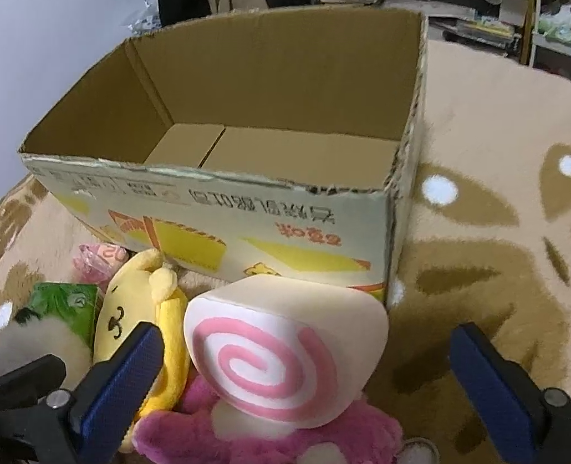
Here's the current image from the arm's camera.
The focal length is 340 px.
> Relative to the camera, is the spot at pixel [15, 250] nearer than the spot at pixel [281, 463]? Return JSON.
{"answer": false}
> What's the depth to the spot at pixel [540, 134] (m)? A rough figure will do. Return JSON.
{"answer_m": 0.23}
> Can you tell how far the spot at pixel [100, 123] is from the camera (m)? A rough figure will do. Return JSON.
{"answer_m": 0.24}
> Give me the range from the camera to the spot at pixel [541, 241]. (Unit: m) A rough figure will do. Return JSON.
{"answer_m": 0.18}
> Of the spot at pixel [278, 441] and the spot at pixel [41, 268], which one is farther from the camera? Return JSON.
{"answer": "spot at pixel [41, 268]"}
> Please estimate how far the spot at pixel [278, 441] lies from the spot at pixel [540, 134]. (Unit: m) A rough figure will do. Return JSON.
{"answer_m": 0.31}
